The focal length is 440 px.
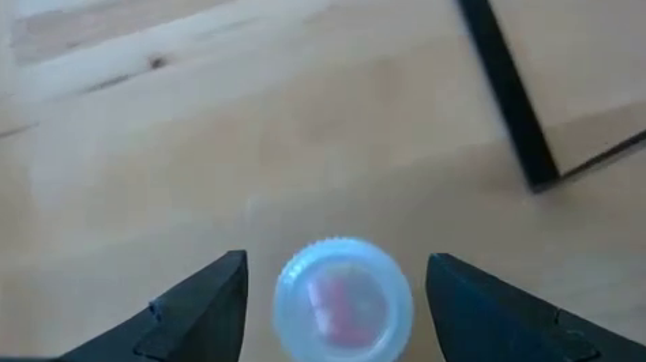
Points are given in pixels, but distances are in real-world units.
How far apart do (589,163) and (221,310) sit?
138 mm

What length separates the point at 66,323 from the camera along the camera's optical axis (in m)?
0.161

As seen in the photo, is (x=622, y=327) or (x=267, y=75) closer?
(x=622, y=327)

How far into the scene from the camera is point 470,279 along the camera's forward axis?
8.9 cm

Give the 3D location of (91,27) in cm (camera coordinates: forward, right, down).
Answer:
(18.9, -10.0, -6.6)

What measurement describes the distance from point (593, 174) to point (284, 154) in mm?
109

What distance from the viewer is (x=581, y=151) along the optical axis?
157 mm

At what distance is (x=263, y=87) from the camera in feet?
0.573

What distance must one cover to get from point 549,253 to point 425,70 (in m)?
0.079

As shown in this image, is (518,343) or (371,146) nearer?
(518,343)

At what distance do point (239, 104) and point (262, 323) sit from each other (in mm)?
84

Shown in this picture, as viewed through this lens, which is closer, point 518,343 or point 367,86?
point 518,343

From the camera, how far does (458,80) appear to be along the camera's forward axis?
0.548 ft

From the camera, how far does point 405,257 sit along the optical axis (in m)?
0.155

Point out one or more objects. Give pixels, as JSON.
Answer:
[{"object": "small clear medicine bottle", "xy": [342, 309]}]

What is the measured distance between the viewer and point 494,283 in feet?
0.290

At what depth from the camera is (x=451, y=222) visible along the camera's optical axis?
156 mm

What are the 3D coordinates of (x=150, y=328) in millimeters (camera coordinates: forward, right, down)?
(64, -26, 22)
